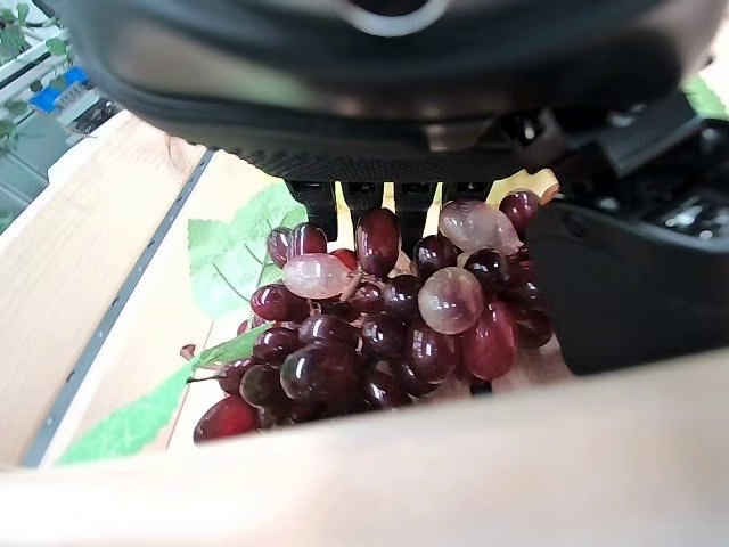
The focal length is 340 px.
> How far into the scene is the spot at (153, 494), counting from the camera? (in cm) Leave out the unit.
6.5
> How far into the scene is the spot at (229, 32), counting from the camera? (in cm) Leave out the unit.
4.2
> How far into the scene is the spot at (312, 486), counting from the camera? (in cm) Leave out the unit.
6.1
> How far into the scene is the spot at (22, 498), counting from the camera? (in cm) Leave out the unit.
6.7
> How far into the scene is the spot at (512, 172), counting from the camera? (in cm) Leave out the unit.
7.8
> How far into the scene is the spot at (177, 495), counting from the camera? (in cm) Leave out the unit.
6.5
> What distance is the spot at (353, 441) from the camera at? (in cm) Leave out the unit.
6.3
